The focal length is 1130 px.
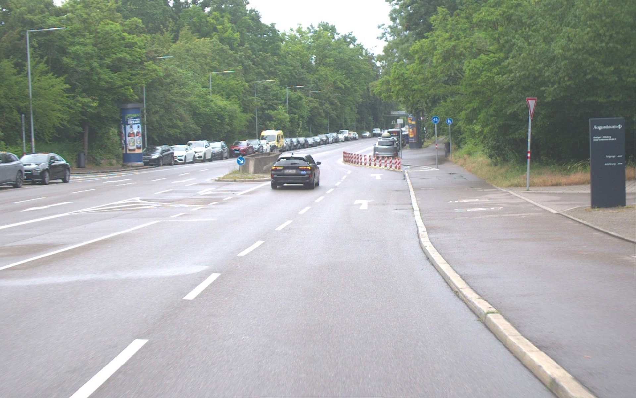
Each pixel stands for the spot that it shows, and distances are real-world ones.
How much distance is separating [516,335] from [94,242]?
12.6m

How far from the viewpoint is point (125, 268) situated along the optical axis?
16682 mm

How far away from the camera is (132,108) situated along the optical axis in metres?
75.0

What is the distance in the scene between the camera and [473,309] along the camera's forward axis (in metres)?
12.5

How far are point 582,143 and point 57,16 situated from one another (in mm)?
37103

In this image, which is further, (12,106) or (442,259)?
(12,106)

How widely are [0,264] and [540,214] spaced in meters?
14.7

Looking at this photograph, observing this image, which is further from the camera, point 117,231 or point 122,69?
point 122,69

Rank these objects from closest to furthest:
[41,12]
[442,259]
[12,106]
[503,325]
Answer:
[503,325], [442,259], [12,106], [41,12]

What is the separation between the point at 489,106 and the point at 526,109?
10.5 feet

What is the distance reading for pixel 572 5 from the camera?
4451 cm

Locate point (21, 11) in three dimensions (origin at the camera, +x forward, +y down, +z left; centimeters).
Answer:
(7323, -1174, 1903)

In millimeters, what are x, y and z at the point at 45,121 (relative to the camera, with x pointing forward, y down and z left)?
(66100, -4242, 15743)

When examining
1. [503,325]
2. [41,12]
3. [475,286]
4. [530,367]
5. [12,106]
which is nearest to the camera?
[530,367]

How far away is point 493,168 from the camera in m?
53.2

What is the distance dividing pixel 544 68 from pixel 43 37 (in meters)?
38.8

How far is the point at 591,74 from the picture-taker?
41.4 metres

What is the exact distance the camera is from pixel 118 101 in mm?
75095

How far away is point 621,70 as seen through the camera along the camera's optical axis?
4113 centimetres

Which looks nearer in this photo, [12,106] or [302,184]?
[302,184]

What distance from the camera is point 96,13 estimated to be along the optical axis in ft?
240

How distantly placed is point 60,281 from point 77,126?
58.9 meters

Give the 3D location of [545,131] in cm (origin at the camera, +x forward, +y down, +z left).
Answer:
(4522, -250, -914)
